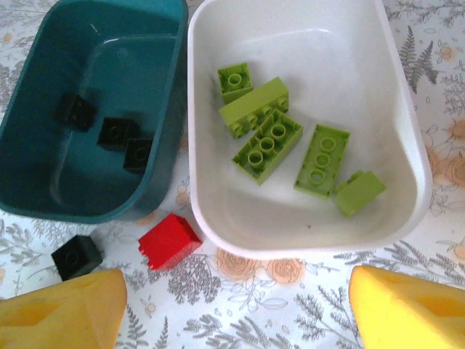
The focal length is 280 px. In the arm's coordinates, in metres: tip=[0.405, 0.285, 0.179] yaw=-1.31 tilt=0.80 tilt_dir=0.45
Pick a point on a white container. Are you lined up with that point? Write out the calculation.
White container: at (407, 131)
Spot straight below the gripper: (273, 278)
Gap right in the image ≈ 0.104 m
Gap up in the image ≈ 0.095 m
Image right, in the arm's axes = (cos(yaw), sin(yaw)) = (cos(-1.31), sin(-1.31)) = (0.258, -0.966)
Image up, in the arm's axes = (-sin(yaw), cos(yaw)) = (0.966, 0.258)
Move = gap right * image right + gap up * image up = 0.104 * (0.258, -0.966) + 0.095 * (0.966, 0.258) = (0.119, -0.076) m
Target = tip + move = (0.405, 0.285) + (0.119, -0.076) = (0.524, 0.209) m
Distance to move = sqrt(0.119^2 + (-0.076)^2) = 0.141 m
Lined up (within 0.02 m)? 0.141 >= 0.02, so no
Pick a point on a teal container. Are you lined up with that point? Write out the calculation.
Teal container: at (29, 166)
Spot straight below the gripper: (273, 278)
Gap right in the image ≈ -0.237 m
Gap up in the image ≈ 0.110 m
Image right, in the arm's axes = (cos(yaw), sin(yaw)) = (cos(-1.31), sin(-1.31)) = (0.258, -0.966)
Image up, in the arm's axes = (-sin(yaw), cos(yaw)) = (0.966, 0.258)
Move = gap right * image right + gap up * image up = -0.237 * (0.258, -0.966) + 0.110 * (0.966, 0.258) = (0.045, 0.257) m
Target = tip + move = (0.405, 0.285) + (0.045, 0.257) = (0.450, 0.542) m
Distance to move = sqrt(0.045^2 + 0.257^2) = 0.261 m
Lined up (within 0.02 m)? 0.261 >= 0.02, so no
